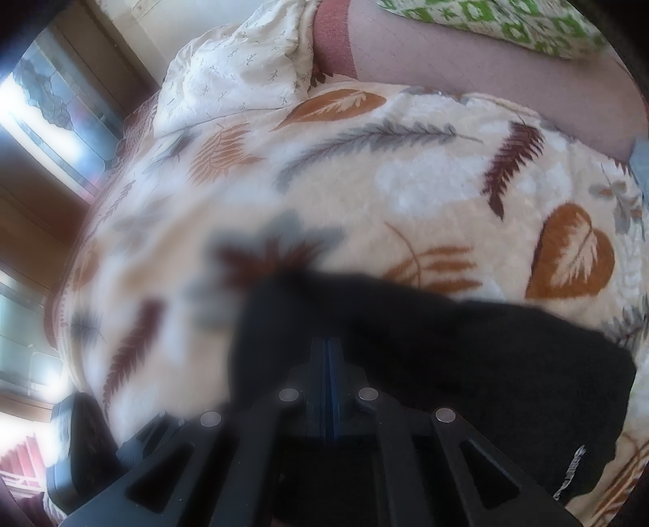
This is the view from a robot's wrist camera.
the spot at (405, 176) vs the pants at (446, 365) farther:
the spot at (405, 176)
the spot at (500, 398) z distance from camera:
0.110m
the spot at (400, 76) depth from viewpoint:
0.302m
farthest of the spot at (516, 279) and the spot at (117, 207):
the spot at (117, 207)
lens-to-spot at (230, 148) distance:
0.324m
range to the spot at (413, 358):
0.135m
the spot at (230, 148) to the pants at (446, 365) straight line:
0.383m
